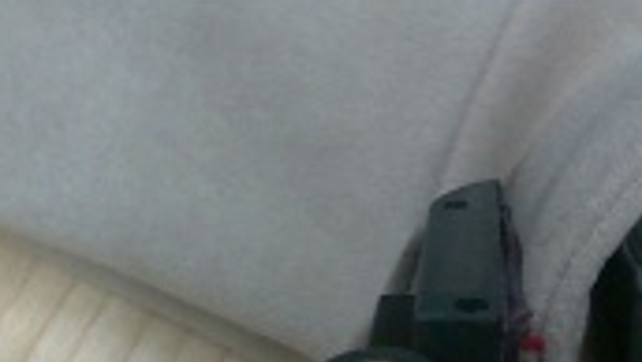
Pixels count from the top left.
Does the gap between the lens and the glove near column 147, row 61 exceed 50 millimetres? Return a boolean.
true
Is the spot at column 442, row 296 set back farther from the camera than the spot at column 95, row 352? Return a boolean.
false
Give me the range from the camera to the spot at column 449, row 54. Give it in millimeters.
106 millimetres
From this vantage point, how far off is the spot at column 154, row 289, in millimeters?
109 millimetres
